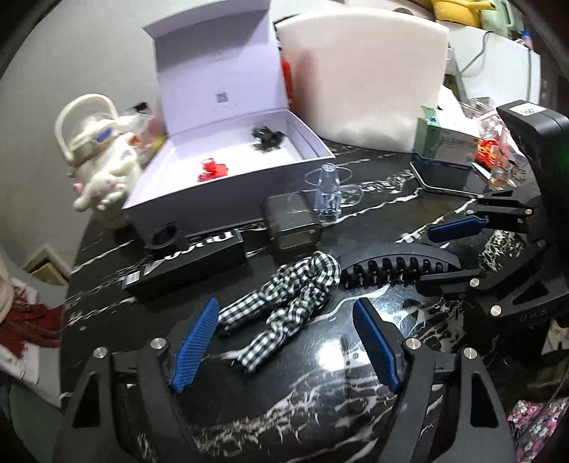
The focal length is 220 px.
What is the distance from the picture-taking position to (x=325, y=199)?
195 mm

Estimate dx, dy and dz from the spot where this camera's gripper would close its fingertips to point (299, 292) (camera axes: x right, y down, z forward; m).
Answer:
(0.011, 0.001, 0.016)

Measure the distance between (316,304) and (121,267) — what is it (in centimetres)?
22.5

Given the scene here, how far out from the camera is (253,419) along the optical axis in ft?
0.342

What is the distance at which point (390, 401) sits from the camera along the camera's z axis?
10.1 cm

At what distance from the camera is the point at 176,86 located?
0.283 metres

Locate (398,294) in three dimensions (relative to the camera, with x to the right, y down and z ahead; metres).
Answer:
(0.092, 0.043, 0.154)

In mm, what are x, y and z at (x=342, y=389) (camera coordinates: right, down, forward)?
(38, 95, 113)

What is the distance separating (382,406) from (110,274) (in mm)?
300

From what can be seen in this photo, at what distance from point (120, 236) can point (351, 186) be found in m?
0.320

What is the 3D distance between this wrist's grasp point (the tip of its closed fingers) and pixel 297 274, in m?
0.024

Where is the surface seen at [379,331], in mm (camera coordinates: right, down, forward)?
(42, 40, 84)

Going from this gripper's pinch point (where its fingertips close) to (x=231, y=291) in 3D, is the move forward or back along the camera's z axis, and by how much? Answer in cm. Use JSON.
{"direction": "forward", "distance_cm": 4.4}

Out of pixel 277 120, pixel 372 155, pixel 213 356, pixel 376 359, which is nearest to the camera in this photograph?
pixel 376 359

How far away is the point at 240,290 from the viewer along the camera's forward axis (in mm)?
174

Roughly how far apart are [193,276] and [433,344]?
204 millimetres

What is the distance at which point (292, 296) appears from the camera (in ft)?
0.482

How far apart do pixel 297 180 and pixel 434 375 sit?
7.42 inches

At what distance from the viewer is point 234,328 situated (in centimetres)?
14.7

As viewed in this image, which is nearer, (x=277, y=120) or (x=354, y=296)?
(x=354, y=296)

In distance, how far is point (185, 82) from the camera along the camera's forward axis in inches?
11.11

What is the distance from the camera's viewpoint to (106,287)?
0.614ft

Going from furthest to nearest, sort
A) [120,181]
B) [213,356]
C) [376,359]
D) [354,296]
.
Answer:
[120,181] → [354,296] → [213,356] → [376,359]

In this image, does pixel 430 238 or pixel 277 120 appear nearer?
pixel 430 238

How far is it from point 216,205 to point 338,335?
16.0 centimetres

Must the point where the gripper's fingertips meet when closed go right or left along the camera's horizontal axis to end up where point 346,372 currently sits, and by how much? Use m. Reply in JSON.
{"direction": "right", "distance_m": 0.042}
